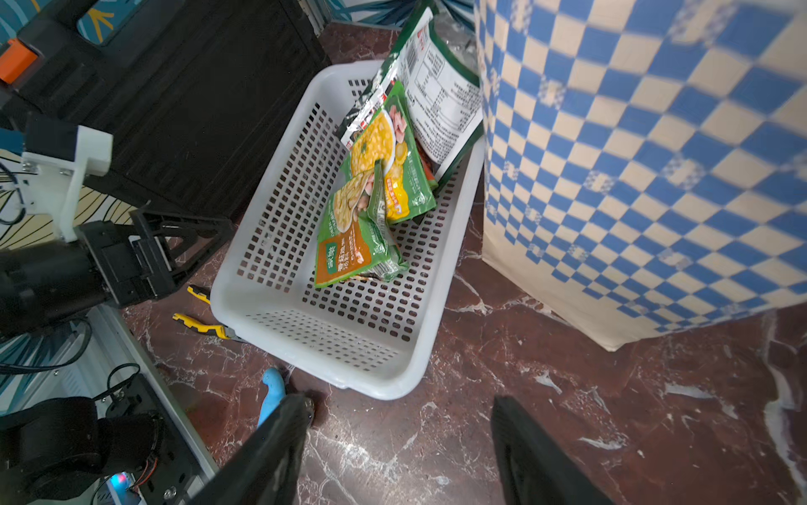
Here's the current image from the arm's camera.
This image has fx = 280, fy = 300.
Horizontally, is the white perforated basket at [357, 332] to the left or right of the gripper in the frame? left
To head to the green packet at [357, 249], should the white perforated basket at [357, 332] move down or up in the image? up
is the robot hand on the right or left of the green packet at [357, 249] in this shot? right
